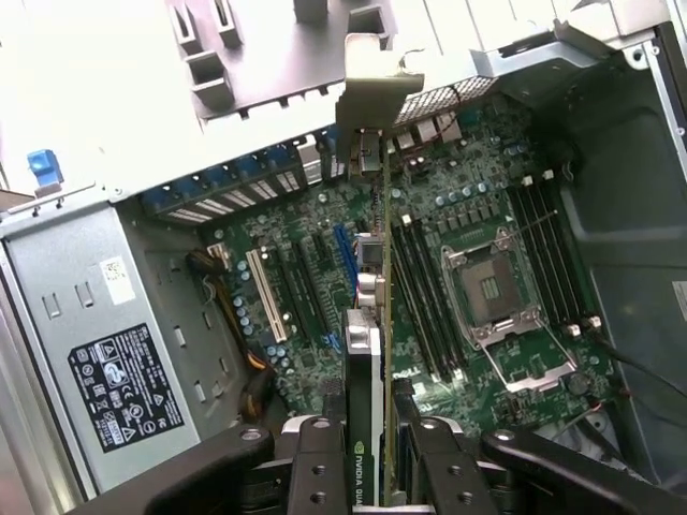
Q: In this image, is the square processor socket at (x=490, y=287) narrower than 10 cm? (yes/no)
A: yes
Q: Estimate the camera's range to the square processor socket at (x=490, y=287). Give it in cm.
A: 39.3
